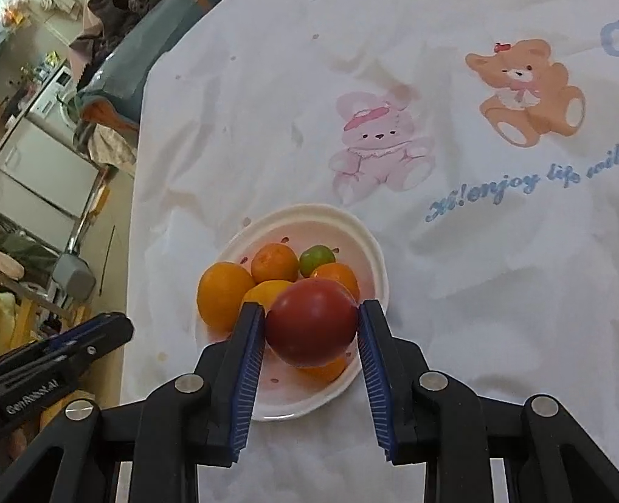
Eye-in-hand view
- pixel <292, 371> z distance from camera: 30.6 cm
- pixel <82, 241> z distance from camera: 216.4 cm
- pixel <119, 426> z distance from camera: 6.8 cm
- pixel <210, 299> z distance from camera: 31.8 cm
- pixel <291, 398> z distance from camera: 28.3 cm
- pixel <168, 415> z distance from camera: 6.8 cm
